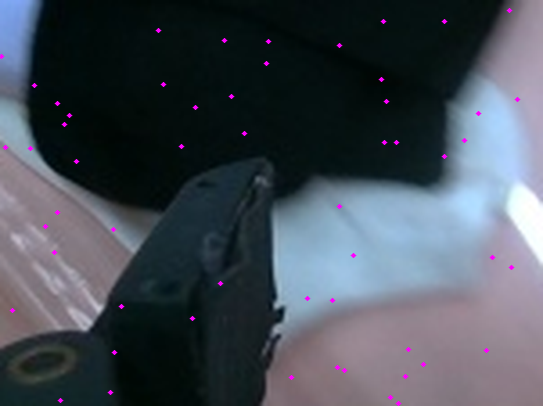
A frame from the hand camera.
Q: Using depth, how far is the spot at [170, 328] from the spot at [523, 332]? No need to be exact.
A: ~133 mm
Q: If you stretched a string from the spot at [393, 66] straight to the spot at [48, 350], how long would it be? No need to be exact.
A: ~119 mm
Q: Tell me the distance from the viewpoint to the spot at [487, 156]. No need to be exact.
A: ~179 mm
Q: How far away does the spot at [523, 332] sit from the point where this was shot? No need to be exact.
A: ~183 mm
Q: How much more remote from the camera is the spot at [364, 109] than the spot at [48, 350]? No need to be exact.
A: ~102 mm
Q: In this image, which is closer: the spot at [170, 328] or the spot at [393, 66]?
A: the spot at [170, 328]
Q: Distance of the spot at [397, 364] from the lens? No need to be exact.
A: ~186 mm
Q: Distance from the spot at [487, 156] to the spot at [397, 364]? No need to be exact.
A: ~54 mm
